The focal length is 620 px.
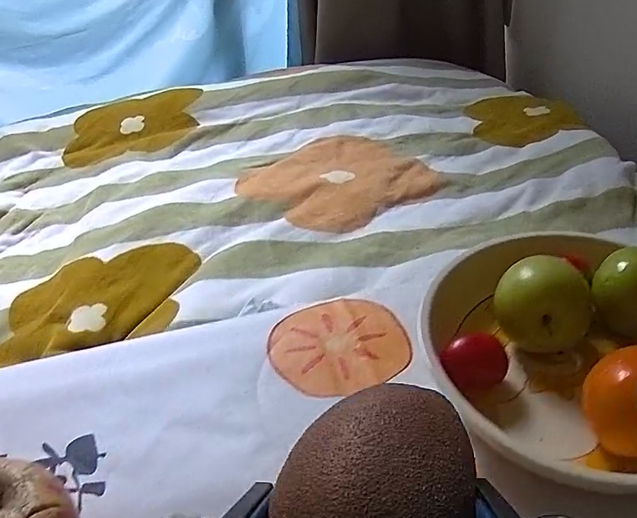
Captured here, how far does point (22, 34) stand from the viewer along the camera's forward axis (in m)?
1.379

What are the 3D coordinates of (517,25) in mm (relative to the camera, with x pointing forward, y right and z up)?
(1431, 478, 598)

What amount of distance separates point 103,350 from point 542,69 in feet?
4.301

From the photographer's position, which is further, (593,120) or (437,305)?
(593,120)

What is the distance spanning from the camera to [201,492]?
0.933 feet

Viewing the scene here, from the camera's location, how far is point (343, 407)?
5.47 inches

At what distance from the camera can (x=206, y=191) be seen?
925mm

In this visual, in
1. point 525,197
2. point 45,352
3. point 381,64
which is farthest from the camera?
point 381,64

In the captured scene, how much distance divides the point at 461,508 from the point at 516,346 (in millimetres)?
226

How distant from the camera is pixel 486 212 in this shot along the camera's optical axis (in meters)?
0.843

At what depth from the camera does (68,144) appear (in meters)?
1.141

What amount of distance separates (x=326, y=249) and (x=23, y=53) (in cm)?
111.4

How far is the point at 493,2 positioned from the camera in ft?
4.705

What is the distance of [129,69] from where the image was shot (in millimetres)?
1518

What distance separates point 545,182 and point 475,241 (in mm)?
187

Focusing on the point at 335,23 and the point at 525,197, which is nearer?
the point at 525,197

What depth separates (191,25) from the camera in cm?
152.1

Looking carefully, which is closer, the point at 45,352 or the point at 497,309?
the point at 497,309

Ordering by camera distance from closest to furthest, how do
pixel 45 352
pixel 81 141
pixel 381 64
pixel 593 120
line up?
pixel 45 352 < pixel 81 141 < pixel 593 120 < pixel 381 64

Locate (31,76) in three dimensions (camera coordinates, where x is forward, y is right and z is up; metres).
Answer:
(1.435, -0.734, 0.486)

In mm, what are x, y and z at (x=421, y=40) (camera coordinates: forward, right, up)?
(1524, 253, 567)

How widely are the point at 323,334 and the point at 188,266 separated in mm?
425

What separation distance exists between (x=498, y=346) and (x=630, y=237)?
557 millimetres
